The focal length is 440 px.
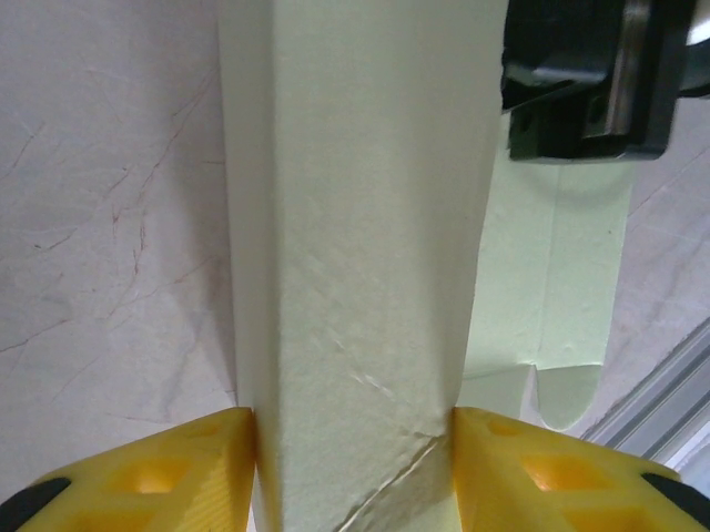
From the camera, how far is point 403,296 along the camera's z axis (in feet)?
0.256

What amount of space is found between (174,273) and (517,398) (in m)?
0.167

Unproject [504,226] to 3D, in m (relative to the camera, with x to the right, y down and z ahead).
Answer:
(0.067, -0.018, 0.186)

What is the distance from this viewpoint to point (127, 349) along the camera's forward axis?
154 millimetres

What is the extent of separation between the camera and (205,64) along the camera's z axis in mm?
142

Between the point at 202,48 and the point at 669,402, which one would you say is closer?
the point at 202,48

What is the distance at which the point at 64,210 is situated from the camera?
0.139 meters

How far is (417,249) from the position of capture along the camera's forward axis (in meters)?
0.077

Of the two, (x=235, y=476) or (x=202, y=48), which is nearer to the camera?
(x=235, y=476)

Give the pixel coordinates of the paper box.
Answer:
[355,201]

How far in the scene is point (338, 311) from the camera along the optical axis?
0.074 metres

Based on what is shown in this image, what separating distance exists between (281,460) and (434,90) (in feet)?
0.226

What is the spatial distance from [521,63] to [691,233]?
0.205m

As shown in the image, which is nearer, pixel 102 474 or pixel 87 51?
pixel 102 474

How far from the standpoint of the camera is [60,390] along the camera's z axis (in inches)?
5.93

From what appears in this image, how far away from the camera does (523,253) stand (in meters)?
0.193

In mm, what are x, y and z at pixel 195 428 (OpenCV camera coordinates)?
(-28, 30, 80)

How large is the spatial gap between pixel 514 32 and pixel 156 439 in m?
0.101
